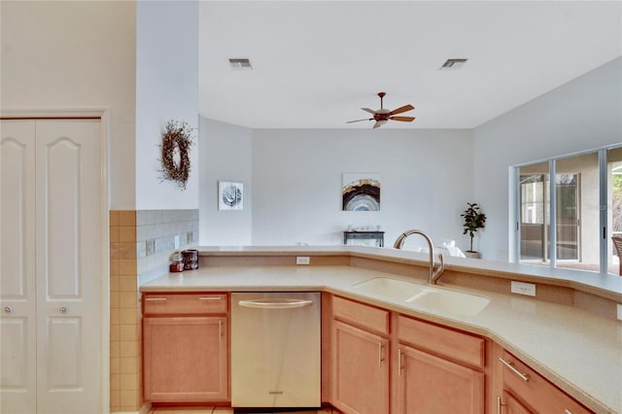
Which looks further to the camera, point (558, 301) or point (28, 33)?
point (28, 33)

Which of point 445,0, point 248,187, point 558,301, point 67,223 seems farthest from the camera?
point 248,187

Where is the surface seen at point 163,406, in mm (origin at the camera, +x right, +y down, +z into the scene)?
(-1018, 1381, 1963)

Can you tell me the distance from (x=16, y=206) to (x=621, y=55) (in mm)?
6047

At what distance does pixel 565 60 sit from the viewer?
354 centimetres

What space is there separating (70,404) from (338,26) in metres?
3.75

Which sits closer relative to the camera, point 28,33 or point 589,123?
point 28,33

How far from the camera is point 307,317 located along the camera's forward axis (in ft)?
6.26

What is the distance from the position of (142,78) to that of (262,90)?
8.79 ft

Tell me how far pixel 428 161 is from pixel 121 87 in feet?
20.2

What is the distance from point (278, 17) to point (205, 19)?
699 mm

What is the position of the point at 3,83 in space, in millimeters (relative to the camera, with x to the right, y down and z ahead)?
(-1967, -792, 1815)

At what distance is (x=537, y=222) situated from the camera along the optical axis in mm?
4969

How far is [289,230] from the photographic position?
21.3 ft

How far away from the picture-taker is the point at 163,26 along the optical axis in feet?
7.11

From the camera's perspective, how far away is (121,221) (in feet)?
6.02

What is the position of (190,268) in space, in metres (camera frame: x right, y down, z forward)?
(-1.01, 0.51, 2.36)

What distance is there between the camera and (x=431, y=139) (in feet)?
21.6

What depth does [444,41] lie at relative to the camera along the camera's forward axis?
3107 millimetres

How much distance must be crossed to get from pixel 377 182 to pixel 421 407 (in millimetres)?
5417

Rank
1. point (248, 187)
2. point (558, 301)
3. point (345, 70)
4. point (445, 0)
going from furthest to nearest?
point (248, 187) > point (345, 70) > point (445, 0) > point (558, 301)

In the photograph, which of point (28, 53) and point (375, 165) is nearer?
point (28, 53)

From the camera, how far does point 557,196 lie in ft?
14.6
